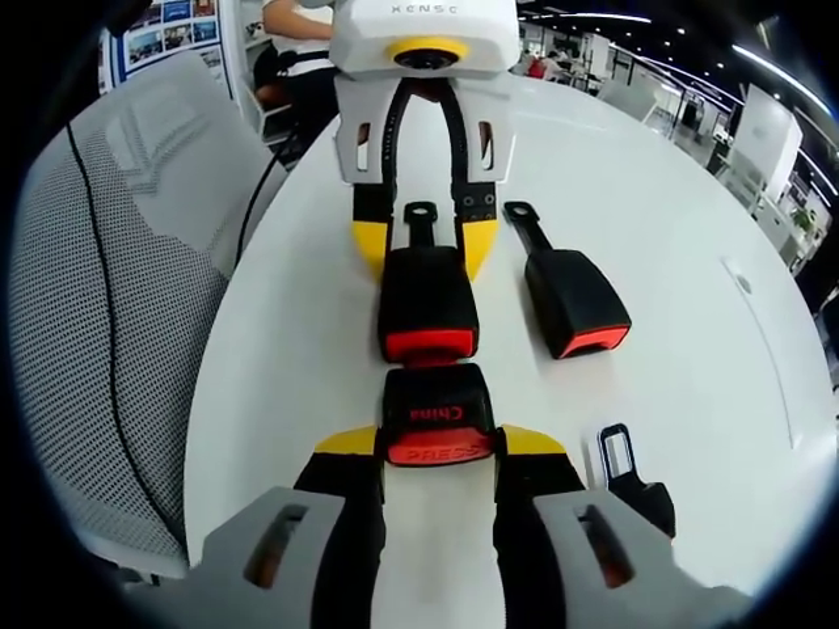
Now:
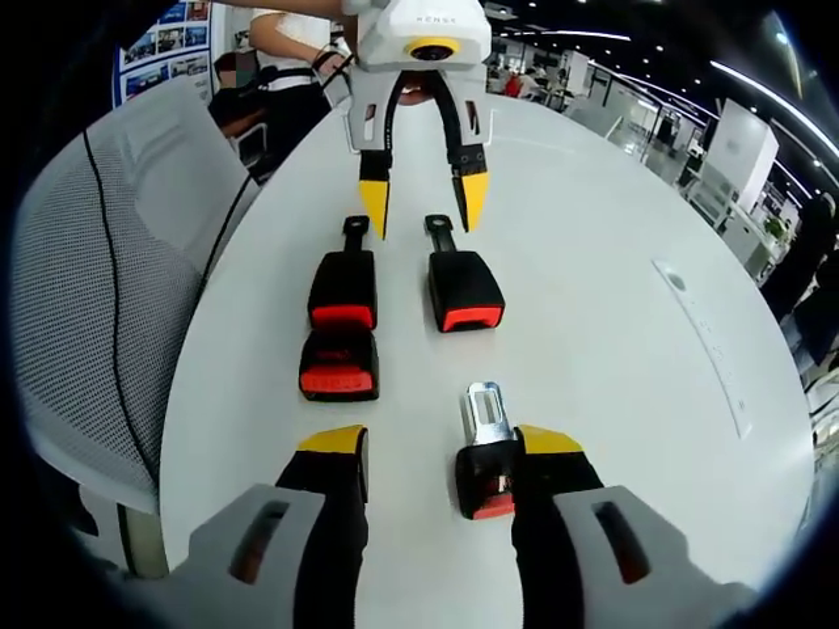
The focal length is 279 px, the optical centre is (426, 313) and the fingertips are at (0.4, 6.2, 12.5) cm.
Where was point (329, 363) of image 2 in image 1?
[432, 428]
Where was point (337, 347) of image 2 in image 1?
[439, 400]
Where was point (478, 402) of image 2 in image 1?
[607, 450]
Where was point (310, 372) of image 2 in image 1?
[405, 443]
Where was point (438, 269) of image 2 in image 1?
[547, 277]
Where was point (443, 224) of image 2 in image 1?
[526, 214]
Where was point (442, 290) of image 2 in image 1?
[560, 307]
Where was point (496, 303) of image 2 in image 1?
[622, 322]
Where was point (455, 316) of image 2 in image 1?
[578, 340]
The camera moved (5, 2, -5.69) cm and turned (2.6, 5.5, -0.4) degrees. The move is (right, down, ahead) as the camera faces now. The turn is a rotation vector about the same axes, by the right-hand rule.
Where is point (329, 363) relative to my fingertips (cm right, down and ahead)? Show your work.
In image 1: (432, 428)
Lens distortion: small
Without the rotation = (432, 428) rotated by (-2.6, -5.5, 0.4) degrees = (404, 443)
Parallax in y = 443 - 363 = 80 px
Pixels from centre = 443 - 313 = 130 px
Depth = (focal length * move down - pixels from centre * move ahead) / parallax = (279 * 2 - 130 * (-5.69)) / 80 = (558 - (-739.7)) / 80 = 1297.7 / 80 = 16.2 cm
Right of the camera ≈ -6.0 cm
Down from the camera ≈ 3.1 cm
Offset = (right, down, depth) - fingertips = (-6.0, 3.1, 16.2) - (0.4, 6.2, 12.5) = (-6.4, -3.1, 3.7) cm
Is that point where the fingertips would close? no
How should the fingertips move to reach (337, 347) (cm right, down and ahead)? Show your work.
In image 1: (439, 400)
Lens distortion: small
Without the rotation = (439, 400) rotated by (-2.6, -5.5, 0.4) degrees = (412, 414)
Parallax in x = 412 - 337 = 75 px
Pixels from centre = 412 - 426 = -14 px
Depth = (focal length * move right - pixels from centre * move ahead) / parallax = (279 * 5 - (-14) * (-5.69)) / 75 = (1395 - 79.66) / 75 = 1315.34 / 75 = 17.5 cm
Right of the camera ≈ -5.9 cm
Down from the camera ≈ 2.3 cm
Offset = (right, down, depth) - fingertips = (-5.9, 2.3, 17.5) - (0.4, 6.2, 12.5) = (-6.3, -3.9, 5.0) cm
Is that point where the fingertips would close? no
